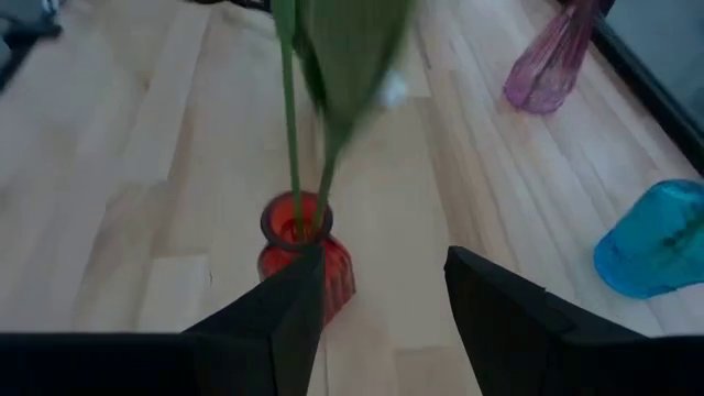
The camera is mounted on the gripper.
> The pink vase near (541,80) sideways from the fingers: how far, in cm?
right 19
> Quick sanity check: is the red vase near (287,245) closer than 4.9 centimetres to the end effector tips? (Y/N)
N
> in gripper-cam coordinates, is the pink vase near (541,80) an up move or a down move?
up
> How much approach distance remains between the fingertips and the pink vase near (541,80), in cm?
30
